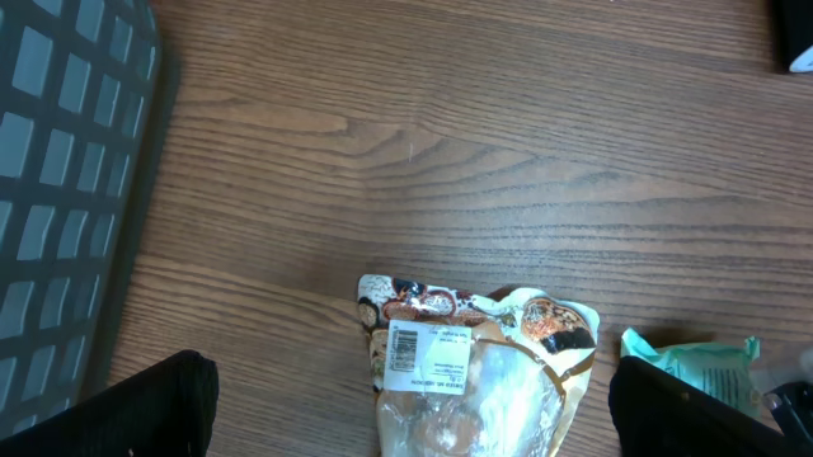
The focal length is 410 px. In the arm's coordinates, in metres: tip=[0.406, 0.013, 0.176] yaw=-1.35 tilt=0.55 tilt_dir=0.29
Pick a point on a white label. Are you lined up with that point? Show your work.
White label: pixel (427, 347)
Where the gripper would land: (417, 308)
Gap right in the image ≈ 0.007 m
Gap up in the image ≈ -0.021 m
Image right, in the arm's axes = (cos(yaw), sin(yaw)) = (cos(-1.35), sin(-1.35)) = (0.219, -0.976)
Image up, in the arm's axes = (-sin(yaw), cos(yaw)) = (0.976, 0.219)
Move = gap right × image right + gap up × image up = 0.007 × (0.219, -0.976) + (-0.021) × (0.976, 0.219) = (-0.019, -0.011) m
Target = tip + move = (0.406, 0.013) + (-0.019, -0.011) = (0.387, 0.002) m
Length of the move = √((-0.019)² + (-0.011)²) = 0.022 m
Lined up (within 0.02 m)? 0.022 ≥ 0.02, so no
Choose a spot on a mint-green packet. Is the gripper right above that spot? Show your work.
Mint-green packet: pixel (706, 363)
Where the gripper would land: (417, 308)
Gap right in the image ≈ 0.163 m
Gap up in the image ≈ -0.026 m
Image right, in the arm's axes = (cos(yaw), sin(yaw)) = (cos(-1.35), sin(-1.35)) = (0.219, -0.976)
Image up, in the arm's axes = (-sin(yaw), cos(yaw)) = (0.976, 0.219)
Move = gap right × image right + gap up × image up = 0.163 × (0.219, -0.976) + (-0.026) × (0.976, 0.219) = (0.010, -0.165) m
Target = tip + move = (0.406, 0.013) + (0.010, -0.165) = (0.416, -0.152) m
Length of the move = √(0.010² + (-0.165)²) = 0.165 m
Lined up (within 0.02 m)? 0.165 ≥ 0.02, so no
